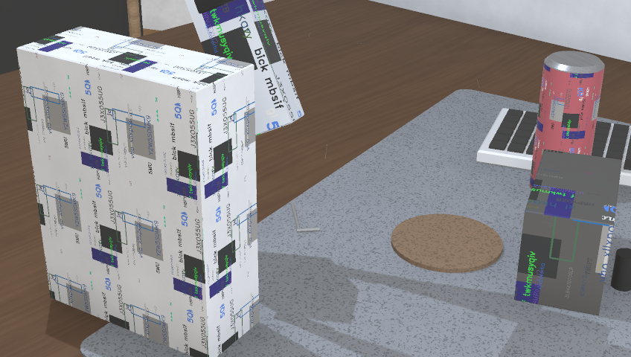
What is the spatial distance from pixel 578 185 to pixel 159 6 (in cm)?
390.1

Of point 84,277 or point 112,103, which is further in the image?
point 84,277

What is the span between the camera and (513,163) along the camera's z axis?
0.944 metres

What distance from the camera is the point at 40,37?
2.177m

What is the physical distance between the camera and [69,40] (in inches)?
25.66

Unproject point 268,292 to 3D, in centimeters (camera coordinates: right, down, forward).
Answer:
(-3.7, 9.0, 73.6)

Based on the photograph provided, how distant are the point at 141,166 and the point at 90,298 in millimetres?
139

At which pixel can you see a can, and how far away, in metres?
[568,105], 0.835 metres

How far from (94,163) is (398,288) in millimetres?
260

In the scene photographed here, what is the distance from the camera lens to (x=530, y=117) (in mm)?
1028

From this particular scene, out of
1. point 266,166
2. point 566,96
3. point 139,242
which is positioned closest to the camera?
point 139,242

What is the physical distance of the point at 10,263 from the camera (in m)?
0.776

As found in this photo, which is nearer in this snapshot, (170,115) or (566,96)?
(170,115)

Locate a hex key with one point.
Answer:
(298,223)

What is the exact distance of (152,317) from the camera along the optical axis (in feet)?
2.190

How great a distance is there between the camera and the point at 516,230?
831 millimetres

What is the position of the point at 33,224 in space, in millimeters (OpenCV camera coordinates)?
(-253, 42, 836)

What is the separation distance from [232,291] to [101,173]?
0.399 feet

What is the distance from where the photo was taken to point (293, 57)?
126.4 centimetres
